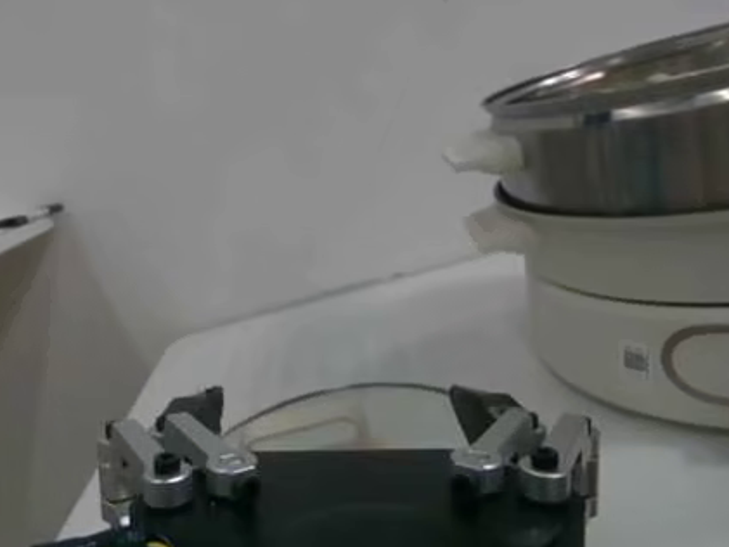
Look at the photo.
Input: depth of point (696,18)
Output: 27.5 in
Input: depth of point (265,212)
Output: 28.8 in
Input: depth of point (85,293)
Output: 29.3 in
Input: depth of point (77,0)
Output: 25.1 in
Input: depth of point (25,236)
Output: 24.6 in
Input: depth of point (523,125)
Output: 14.7 in
